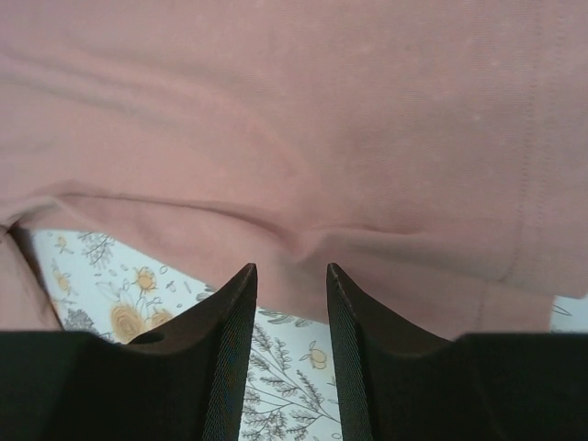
I need to center on the pink cloth at 399,141. Shift left or right? -> right
Along the gripper's pointing direction, would the floral cloth at 108,289 lie beyond a 10 cm advance? -> no
How far forward must the end effector still travel before its fingertips come level with the pink cloth at 399,141? Round it. -> roughly 5 cm
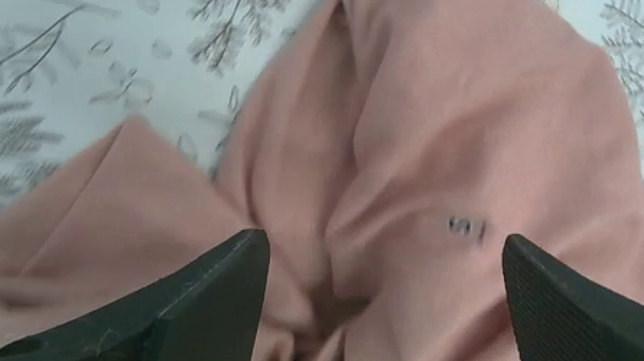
I need to center on the pink cloth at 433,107. Shift left or right? -> right
Along the gripper's pointing direction, would the pink cloth lie beyond a 2.7 cm advance? -> yes
